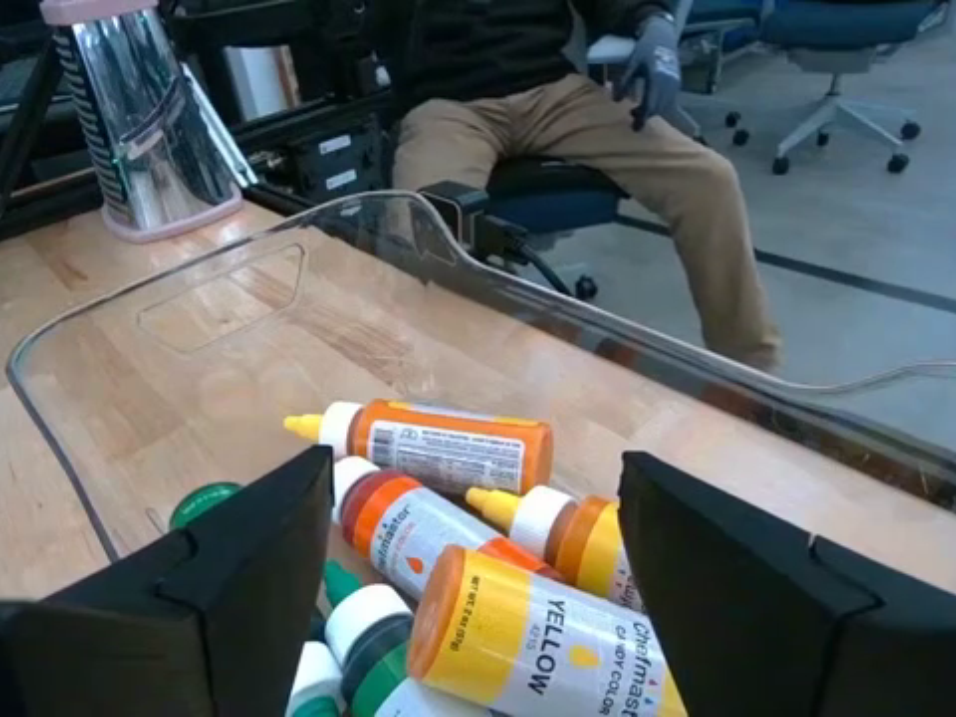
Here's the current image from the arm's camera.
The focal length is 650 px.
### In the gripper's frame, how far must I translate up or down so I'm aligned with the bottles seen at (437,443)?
Down 67 millimeters

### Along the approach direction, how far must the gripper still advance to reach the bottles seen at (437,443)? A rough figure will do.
Approximately 145 millimeters

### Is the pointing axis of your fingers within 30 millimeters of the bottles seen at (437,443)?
Nope

